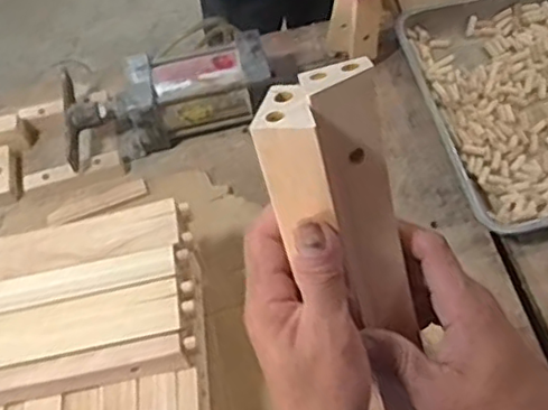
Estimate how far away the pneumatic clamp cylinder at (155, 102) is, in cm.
94.3
